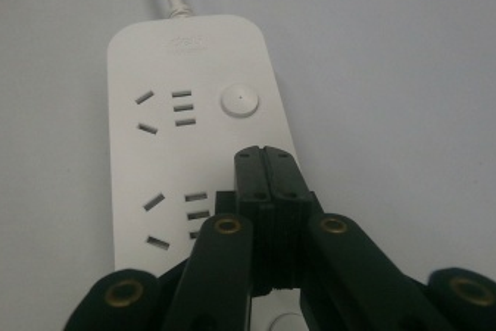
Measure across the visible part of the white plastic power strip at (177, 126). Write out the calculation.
Physical size ≈ 6.7 cm
Edge pixels: (109, 129), (287, 122)
Size in pixels = √((287 - 109)² + (129 - 122)²) = 178 px
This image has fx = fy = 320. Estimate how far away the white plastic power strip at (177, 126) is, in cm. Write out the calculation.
Depth = focal length · physical size / size in pixels = 320 · 6.7 / 178 = 12.0 cm
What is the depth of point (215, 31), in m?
0.139
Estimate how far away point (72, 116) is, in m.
0.155
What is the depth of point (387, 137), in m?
0.159
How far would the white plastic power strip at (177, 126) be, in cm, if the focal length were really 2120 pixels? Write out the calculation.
Depth = focal length · physical size / size in pixels = 2120 · 6.7 / 178 = 79.8 cm
